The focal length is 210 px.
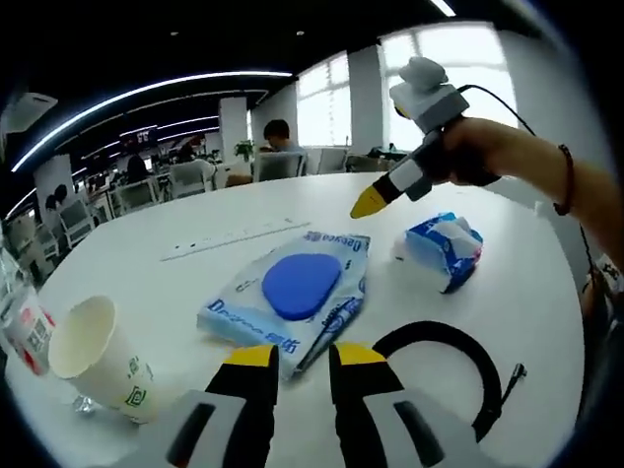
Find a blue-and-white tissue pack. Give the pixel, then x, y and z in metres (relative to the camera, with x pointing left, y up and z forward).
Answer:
[443,249], at (-0.161, -0.017, 0.219)

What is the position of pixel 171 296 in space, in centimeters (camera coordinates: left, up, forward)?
(18.0, -7.6, 21.2)

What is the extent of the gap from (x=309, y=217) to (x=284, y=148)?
164.9cm

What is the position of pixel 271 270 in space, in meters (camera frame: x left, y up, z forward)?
(0.048, -0.043, 0.240)

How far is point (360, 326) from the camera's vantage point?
182mm

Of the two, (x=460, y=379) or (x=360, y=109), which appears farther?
(x=360, y=109)

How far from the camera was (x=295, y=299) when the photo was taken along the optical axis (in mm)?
201

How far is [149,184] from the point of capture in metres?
1.808

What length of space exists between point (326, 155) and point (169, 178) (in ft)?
6.926

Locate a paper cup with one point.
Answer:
(96,355)

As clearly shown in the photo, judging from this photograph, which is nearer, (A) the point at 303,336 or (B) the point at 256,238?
(A) the point at 303,336

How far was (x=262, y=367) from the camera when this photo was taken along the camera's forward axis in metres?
0.077

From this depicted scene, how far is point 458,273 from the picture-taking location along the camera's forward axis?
0.691 ft

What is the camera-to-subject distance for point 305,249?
28.9 cm

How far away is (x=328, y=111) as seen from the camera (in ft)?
10.965

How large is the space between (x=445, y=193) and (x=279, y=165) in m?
1.387

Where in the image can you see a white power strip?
(234, 237)

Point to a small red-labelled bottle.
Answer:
(25,331)

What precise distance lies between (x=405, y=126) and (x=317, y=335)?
2.812m

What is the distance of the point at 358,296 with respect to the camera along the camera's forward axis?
20.9cm

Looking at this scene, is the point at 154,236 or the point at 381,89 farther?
the point at 381,89
